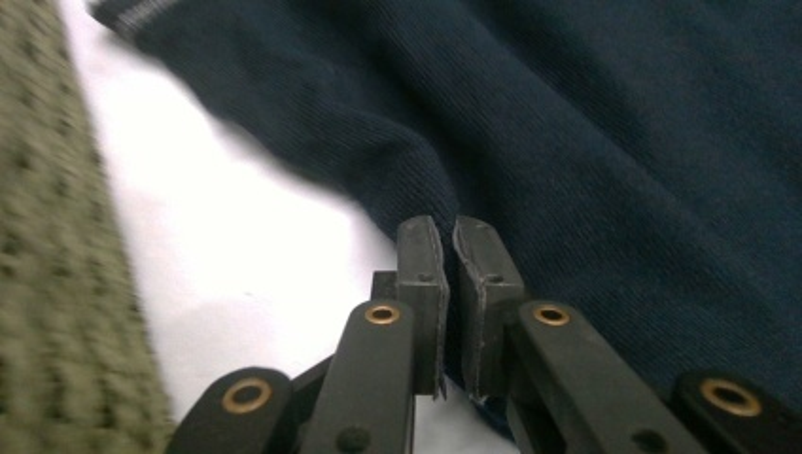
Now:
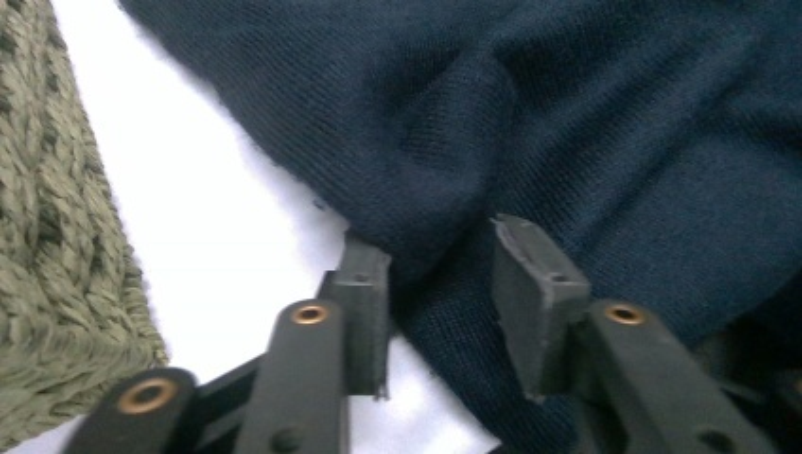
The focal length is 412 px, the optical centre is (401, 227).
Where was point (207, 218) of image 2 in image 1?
[248, 356]
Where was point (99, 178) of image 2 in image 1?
[138, 317]
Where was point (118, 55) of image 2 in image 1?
[153, 167]
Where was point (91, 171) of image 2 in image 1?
[131, 311]
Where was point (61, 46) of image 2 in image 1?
[99, 161]
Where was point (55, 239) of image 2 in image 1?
[110, 426]
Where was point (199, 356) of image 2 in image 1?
out of view
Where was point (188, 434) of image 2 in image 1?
on the gripper
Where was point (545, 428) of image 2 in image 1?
out of view
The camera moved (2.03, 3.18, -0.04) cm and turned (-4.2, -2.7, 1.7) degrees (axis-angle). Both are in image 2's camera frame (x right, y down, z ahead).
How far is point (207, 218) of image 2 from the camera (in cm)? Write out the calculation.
Same point in image 1: (248, 356)
Lens distortion: small
Corrected for the turn = (248, 356) rotated by (4.2, 2.7, -1.7) degrees = (276, 326)
Disparity in y = 326 - 218 = 108 px
Pixels from centre = 326 - 227 = 99 px
Depth = (focal length * move down - pixels from centre * move ahead) / disparity = (412 * 3.18 - 99 * (-0.04)) / 108 = (1310.16 - (-3.96)) / 108 = 1314.12 / 108 = 12.2 cm
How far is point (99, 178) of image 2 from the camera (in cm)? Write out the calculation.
Same point in image 1: (138, 317)
Lens distortion: small
Corrected for the turn = (138, 317) rotated by (4.2, 2.7, -1.7) degrees = (170, 291)
Disparity in y = 291 - 178 = 113 px
Pixels from centre = 291 - 227 = 64 px
Depth = (focal length * move down - pixels from centre * move ahead) / disparity = (412 * 3.18 - 64 * (-0.04)) / 113 = (1310.16 - (-2.56)) / 113 = 1312.72 / 113 = 11.6 cm
